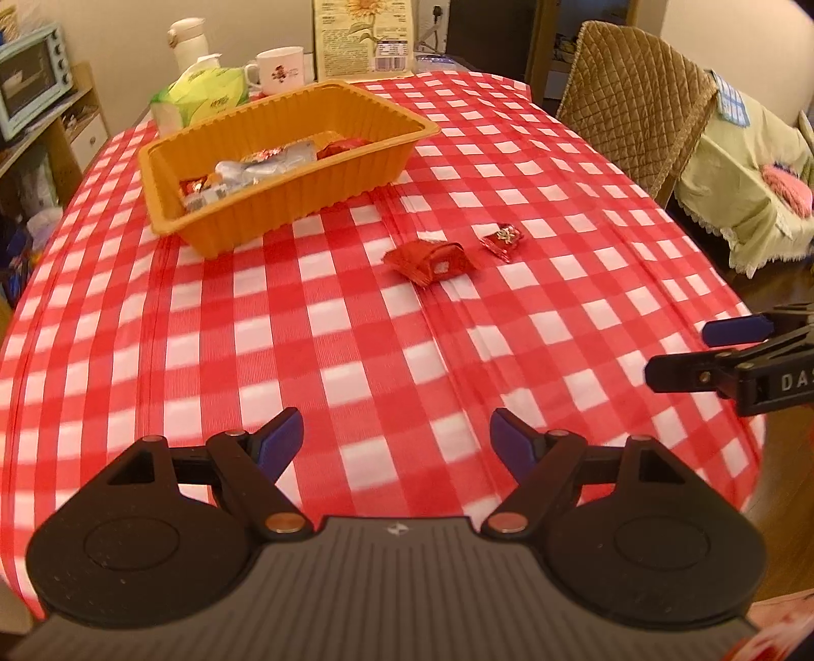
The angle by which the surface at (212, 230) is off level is 74°.
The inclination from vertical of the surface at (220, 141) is 15°.
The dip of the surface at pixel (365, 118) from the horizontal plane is 76°.
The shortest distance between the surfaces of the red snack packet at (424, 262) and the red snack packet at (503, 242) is 33 mm.
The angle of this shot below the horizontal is 54°.
